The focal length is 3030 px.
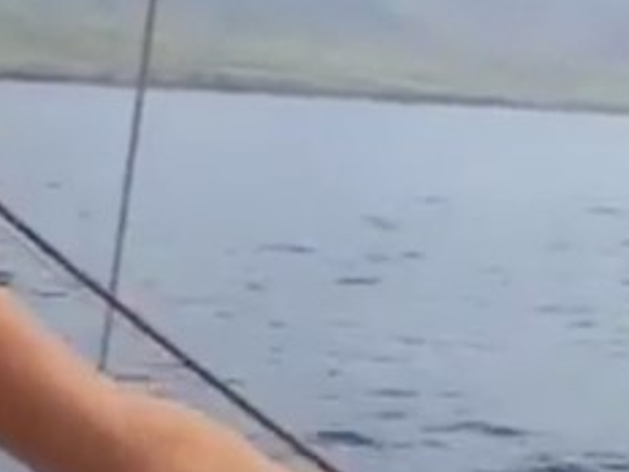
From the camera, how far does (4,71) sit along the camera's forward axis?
29.0 ft

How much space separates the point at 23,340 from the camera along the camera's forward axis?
97cm

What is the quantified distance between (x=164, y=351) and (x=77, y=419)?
0.66 metres

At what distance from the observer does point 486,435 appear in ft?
65.5

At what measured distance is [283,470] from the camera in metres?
1.03

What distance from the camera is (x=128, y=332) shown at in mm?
1966

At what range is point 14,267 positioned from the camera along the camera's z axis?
187 centimetres

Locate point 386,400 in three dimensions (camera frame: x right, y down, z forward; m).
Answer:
(0.50, 1.14, 20.96)

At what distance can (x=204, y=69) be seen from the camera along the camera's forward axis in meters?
8.48

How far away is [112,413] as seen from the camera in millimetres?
995

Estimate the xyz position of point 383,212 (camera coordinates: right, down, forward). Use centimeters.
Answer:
(69, -23, 3038)

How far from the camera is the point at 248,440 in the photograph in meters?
1.05

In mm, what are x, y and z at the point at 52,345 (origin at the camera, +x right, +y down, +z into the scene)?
(-85, 36, 978)
